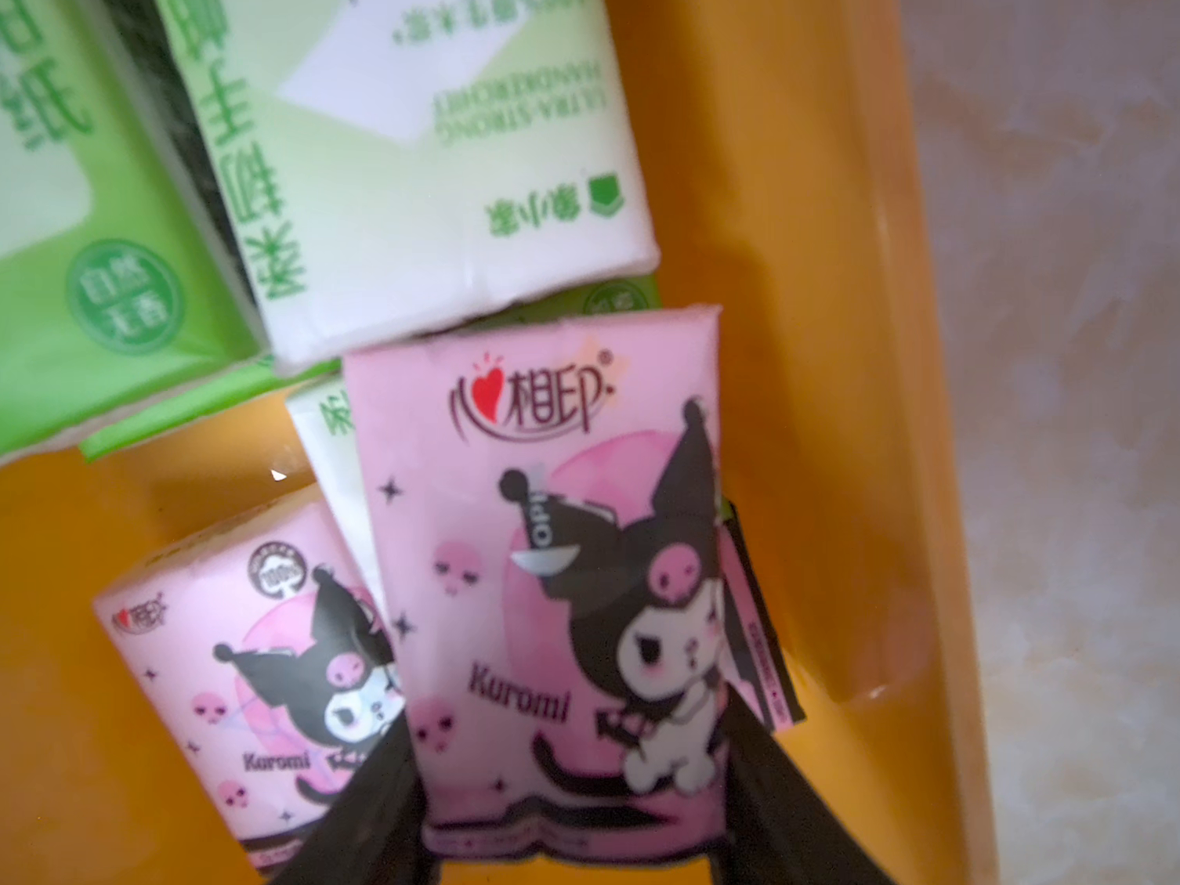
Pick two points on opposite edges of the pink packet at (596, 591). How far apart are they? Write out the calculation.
True span ≈ 4.6 cm
Endpoints: (390, 611), (723, 580)
Span in the image = √((723 - 390)² + (611 - 580)²) = 334 px
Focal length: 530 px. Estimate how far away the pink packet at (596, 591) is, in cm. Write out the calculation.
Depth = focal length · true span / span in the image = 530 · 4.6 / 334 = 7.3 cm
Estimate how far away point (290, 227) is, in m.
0.06
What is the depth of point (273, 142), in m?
0.06
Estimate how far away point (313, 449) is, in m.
0.10
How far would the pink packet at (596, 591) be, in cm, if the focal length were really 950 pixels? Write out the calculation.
Depth = focal length · true span / span in the image = 950 · 4.6 / 334 = 13.1 cm
